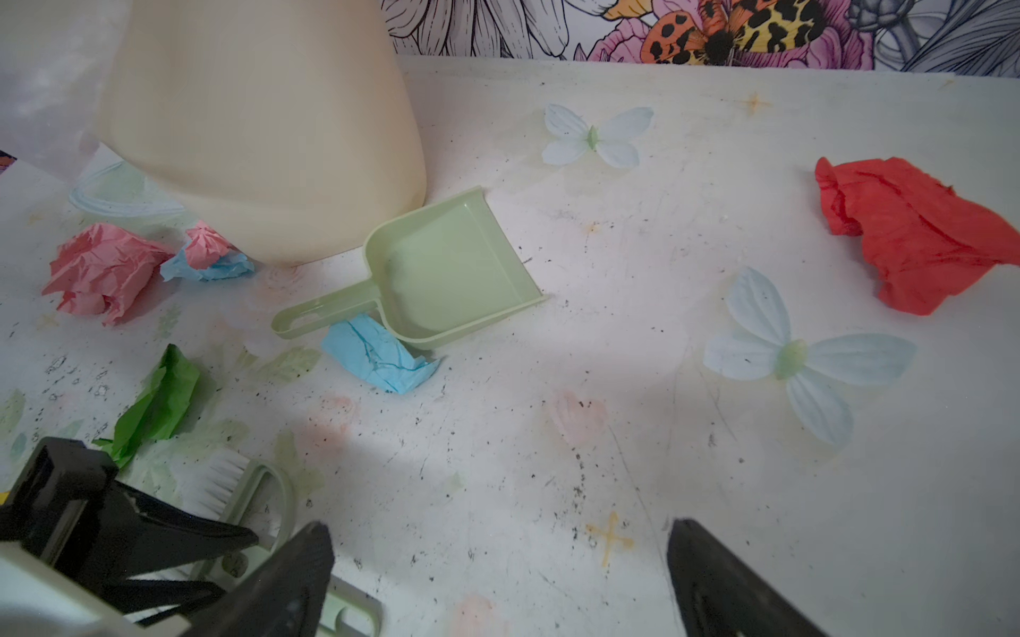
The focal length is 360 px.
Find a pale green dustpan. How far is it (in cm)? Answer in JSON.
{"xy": [451, 280], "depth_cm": 29.2}
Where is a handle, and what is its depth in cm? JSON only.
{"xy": [356, 299], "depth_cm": 27.2}
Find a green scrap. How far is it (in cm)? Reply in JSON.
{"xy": [150, 421], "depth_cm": 27.0}
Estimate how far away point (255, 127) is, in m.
0.213
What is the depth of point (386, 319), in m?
0.253
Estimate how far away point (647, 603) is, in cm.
18.5
